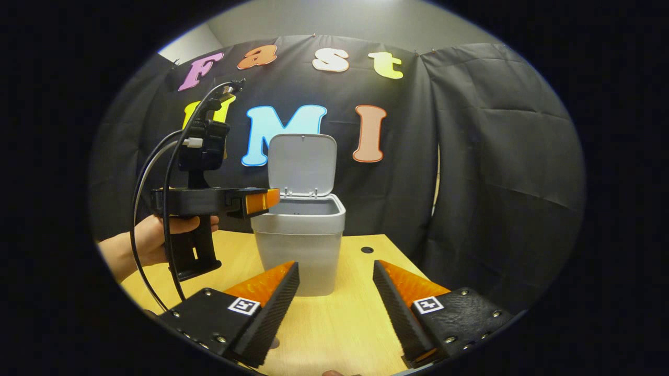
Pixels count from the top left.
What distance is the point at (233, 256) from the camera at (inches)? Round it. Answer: 18 inches
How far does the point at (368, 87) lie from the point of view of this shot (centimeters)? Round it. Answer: 61 centimeters
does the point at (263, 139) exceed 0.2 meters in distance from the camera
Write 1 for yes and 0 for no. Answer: 1
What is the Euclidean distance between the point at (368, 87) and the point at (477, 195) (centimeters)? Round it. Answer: 72 centimeters
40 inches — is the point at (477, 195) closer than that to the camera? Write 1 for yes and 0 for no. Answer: 1
